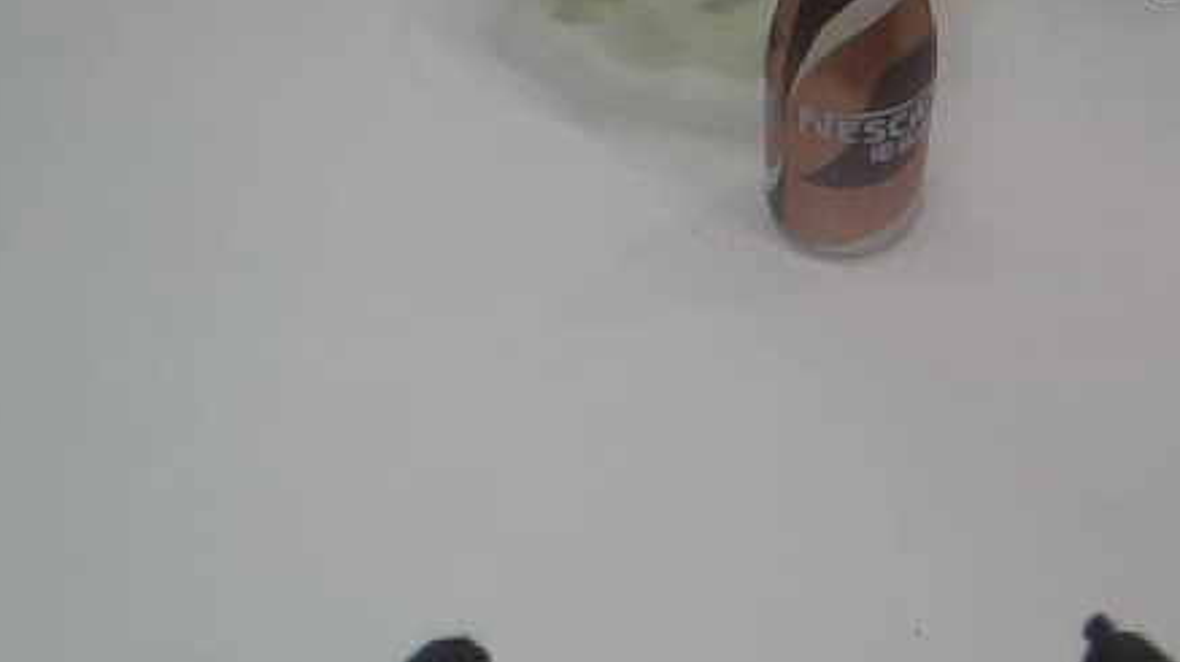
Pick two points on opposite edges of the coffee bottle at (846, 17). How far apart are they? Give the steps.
Real size ≈ 5.1 cm
Opposite edges: (773, 17), (932, 17)
Apparent size = 932 - 773 = 159 px
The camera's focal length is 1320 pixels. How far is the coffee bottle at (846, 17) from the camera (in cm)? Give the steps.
Depth = focal length * real size / apparent size = 1320 * 5.1 / 159 = 42.3 cm
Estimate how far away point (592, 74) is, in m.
0.553
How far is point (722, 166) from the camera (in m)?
0.517
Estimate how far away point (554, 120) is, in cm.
53.6
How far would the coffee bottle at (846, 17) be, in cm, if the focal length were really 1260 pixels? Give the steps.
Depth = focal length * real size / apparent size = 1260 * 5.1 / 159 = 40.4 cm
